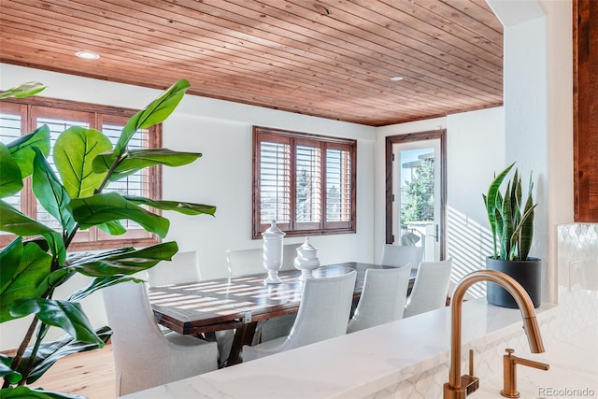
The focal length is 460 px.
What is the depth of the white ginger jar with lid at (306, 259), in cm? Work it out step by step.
Edge pixels: (306, 236), (306, 279)
Physical size ≈ 32.1 cm
Size in pixels = 279 - 236 = 43 px
Depth = focal length × physical size / size in pixels = 460 × 32.1 / 43 = 343.4 cm
